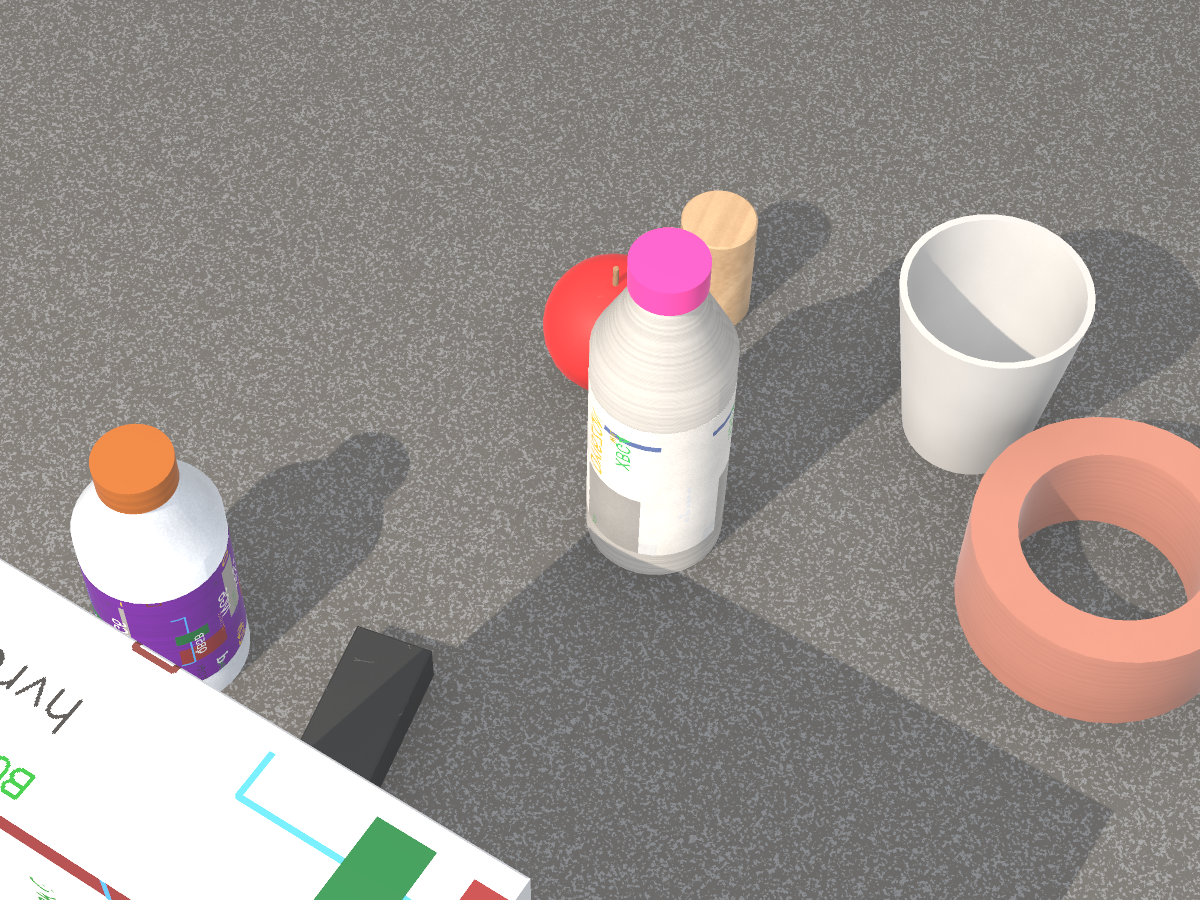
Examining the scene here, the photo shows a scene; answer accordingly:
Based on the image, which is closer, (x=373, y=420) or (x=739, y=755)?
(x=739, y=755)

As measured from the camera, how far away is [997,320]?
3.332 feet

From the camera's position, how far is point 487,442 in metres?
1.021

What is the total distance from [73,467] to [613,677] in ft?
0.801

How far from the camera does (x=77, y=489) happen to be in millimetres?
1005

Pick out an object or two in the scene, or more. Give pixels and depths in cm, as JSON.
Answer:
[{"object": "bottle", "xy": [161, 554], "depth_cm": 87.0}]

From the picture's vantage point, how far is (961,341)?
1.028m

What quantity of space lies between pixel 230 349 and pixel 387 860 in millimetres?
486

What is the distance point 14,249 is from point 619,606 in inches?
12.68

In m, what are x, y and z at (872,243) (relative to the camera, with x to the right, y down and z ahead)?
(0.121, -0.092, 1.085)

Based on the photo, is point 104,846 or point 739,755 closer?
point 104,846

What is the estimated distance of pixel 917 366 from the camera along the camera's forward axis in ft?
3.171

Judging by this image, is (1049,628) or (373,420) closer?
(1049,628)

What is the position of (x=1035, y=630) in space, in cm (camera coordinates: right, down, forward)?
(16.4, 6.8, 91.8)

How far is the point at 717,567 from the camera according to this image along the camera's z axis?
38.91 inches

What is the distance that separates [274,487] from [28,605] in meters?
0.374

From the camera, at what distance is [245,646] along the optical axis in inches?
37.63

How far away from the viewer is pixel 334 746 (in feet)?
3.008
